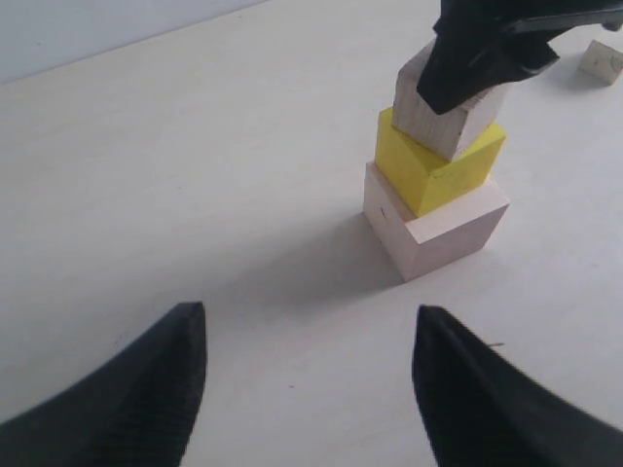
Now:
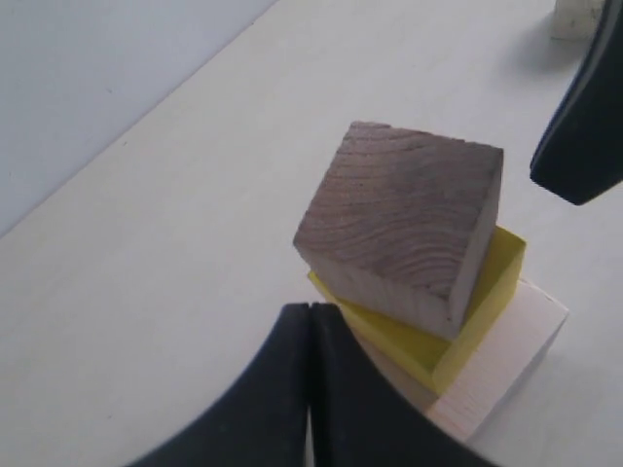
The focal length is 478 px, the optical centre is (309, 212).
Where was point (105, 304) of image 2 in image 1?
[195, 118]
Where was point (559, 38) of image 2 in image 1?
[583, 70]
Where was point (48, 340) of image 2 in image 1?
[146, 125]
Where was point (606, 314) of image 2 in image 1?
[529, 240]
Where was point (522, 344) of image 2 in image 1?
[476, 208]
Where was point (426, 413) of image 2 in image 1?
[406, 224]
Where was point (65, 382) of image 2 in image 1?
[153, 156]
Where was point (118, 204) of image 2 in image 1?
[223, 57]
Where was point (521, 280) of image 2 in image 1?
[491, 178]
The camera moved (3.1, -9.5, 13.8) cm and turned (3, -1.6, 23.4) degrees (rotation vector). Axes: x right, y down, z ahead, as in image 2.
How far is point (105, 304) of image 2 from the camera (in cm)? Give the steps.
Same point in image 1: (195, 118)
Lens distortion: small
Without the rotation = (195, 118) rotated by (-3, 1.6, -23.4) degrees = (187, 193)
Shift in y = 193 - 304 = -111 px
Pixels from centre = 193 - 212 = -19 px
Depth = (focal length × move down - pixels from centre × move ahead) / shift = (478 × (-9.5) - (-19) × 13.8) / (-111) = (-4541 - (-262.2)) / (-111) = -4278.8 / (-111) = 38.5 cm
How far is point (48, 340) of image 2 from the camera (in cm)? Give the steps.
Same point in image 1: (146, 125)
Lens distortion: small
Without the rotation = (146, 125) rotated by (-3, 1.6, -23.4) degrees = (145, 219)
Shift in y = 219 - 340 = -121 px
Pixels from centre = 219 - 212 = 7 px
Depth = (focal length × move down - pixels from centre × move ahead) / shift = (478 × (-9.5) - 7 × 13.8) / (-121) = (-4541 - 96.6) / (-121) = -4637.6 / (-121) = 38.3 cm
